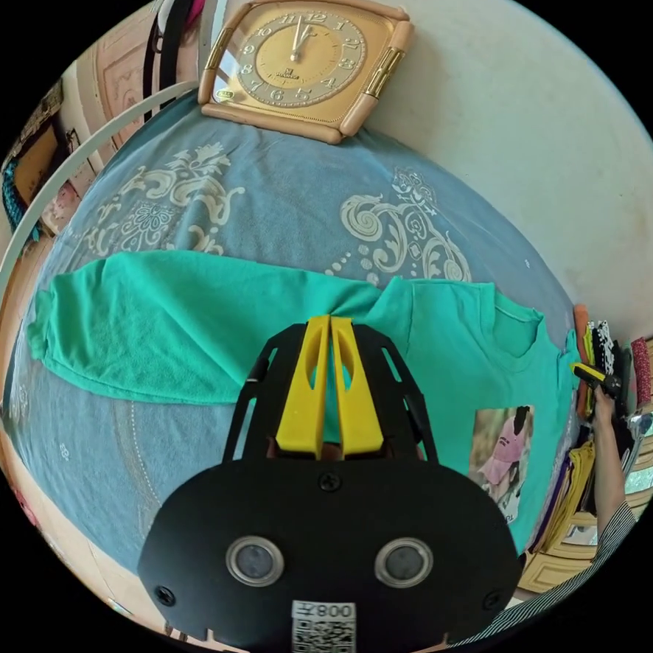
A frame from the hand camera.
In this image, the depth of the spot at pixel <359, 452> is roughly sixty-one millimetres.
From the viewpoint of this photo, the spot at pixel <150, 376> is one hundred eighty-one millimetres away.
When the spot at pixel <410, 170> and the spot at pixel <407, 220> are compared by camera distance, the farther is the spot at pixel <410, 170>.
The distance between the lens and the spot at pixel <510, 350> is three hundred twenty-eight millimetres.
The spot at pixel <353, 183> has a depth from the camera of three hundred thirty-one millimetres.
